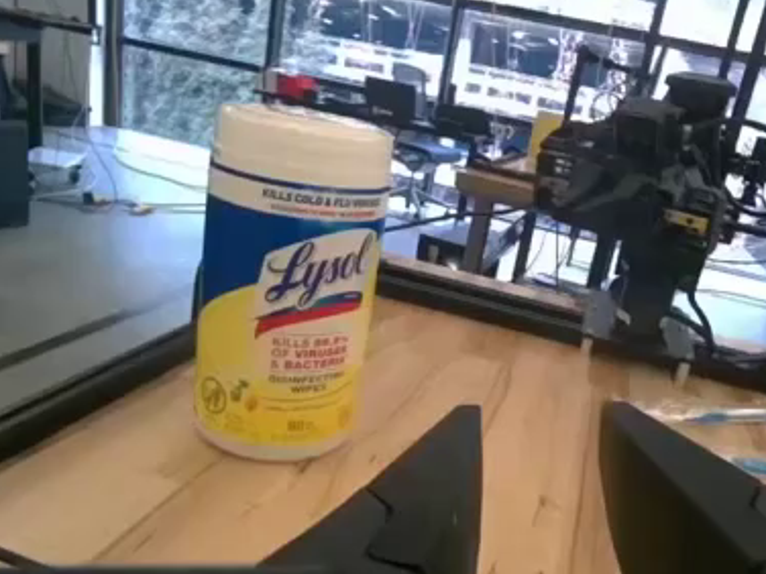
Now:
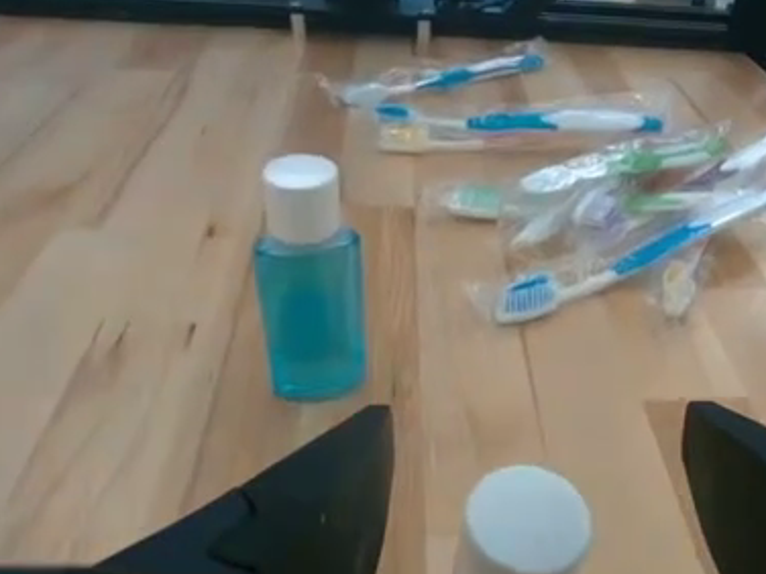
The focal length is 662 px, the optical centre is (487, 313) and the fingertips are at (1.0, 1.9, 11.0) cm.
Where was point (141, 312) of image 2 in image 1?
[503, 552]
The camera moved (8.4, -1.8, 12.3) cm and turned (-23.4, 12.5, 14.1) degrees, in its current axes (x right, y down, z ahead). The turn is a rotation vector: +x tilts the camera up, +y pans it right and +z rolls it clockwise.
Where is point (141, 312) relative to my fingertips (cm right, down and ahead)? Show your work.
In image 1: (503, 552)
Lens distortion: small
Corrected for the turn = (503, 552) rotated by (23.4, -12.5, -14.1) degrees = (383, 282)
Parallax in x = 383 − 141 = 242 px
Pixels from centre = 383 − 487 = -104 px
Depth = (focal length × move right − pixels from centre × move ahead) / parallax = (662 × 8.4 − (-104) × 12.3) / 242 = (5560.8 − (-1279.2)) / 242 = 6840 / 242 = 28.3 cm
Right of the camera = (x − centre x) × depth / focal length = (141 − 487) × 28.3 / 662 = -14.8 cm
Down from the camera = (y − centre y) × depth / focal length = (312 − 313) × 28.3 / 662 = 0.0 cm
From the fingertips = (right, down, depth) − fingertips = (-14.8, 0.0, 28.3) − (1.0, 1.9, 11.0) = (-15.8, -1.9, 17.3) cm
Between the fingers? no
